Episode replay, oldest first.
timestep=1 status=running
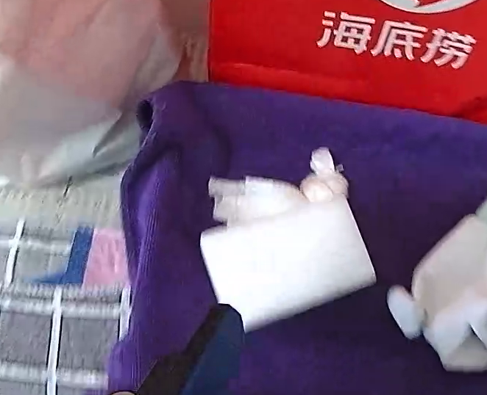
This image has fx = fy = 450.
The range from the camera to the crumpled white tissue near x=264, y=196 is 26 centimeters.
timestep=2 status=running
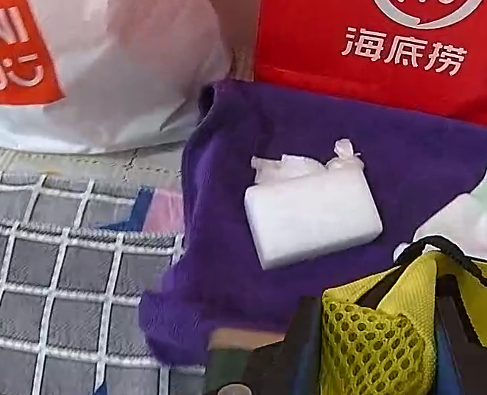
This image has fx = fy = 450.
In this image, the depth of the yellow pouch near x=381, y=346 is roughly 10 centimeters.
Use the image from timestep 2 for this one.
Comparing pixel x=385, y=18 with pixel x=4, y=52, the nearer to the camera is pixel x=4, y=52.
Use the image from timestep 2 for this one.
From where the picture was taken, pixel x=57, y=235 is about 31 centimeters away.
